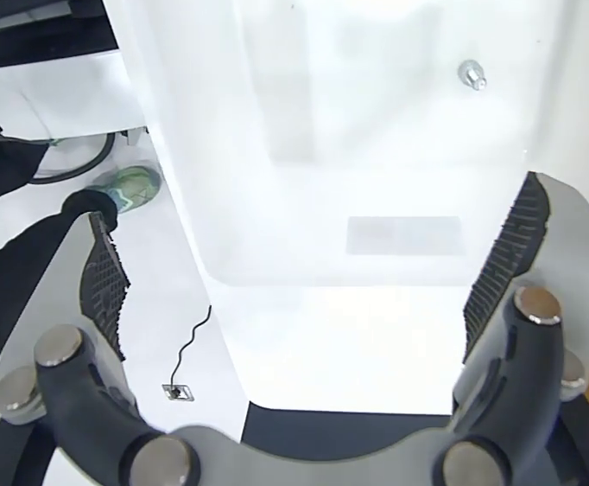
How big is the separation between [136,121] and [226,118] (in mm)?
470

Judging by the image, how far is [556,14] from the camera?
187 mm

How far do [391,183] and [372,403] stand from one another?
0.276 m

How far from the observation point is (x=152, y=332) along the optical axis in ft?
5.539

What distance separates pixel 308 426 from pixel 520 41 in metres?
0.452

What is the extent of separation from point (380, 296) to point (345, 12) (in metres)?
0.221

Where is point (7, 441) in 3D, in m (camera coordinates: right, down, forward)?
(-0.052, 0.036, 0.080)

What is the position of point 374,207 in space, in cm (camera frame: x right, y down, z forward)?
(5.2, -2.3, 28.7)

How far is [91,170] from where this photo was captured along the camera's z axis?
1.176m

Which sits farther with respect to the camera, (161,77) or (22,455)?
(161,77)

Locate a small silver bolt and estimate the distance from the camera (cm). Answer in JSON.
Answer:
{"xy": [472, 74], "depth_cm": 21.1}

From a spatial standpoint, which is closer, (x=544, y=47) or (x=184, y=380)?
(x=544, y=47)

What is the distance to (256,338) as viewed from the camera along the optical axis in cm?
41.1

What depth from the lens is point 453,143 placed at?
24.5 centimetres

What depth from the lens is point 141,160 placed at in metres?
1.154

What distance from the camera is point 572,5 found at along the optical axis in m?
0.184

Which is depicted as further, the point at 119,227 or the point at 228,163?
the point at 119,227

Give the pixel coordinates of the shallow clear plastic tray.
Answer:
(349, 6)

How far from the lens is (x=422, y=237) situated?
29.7cm
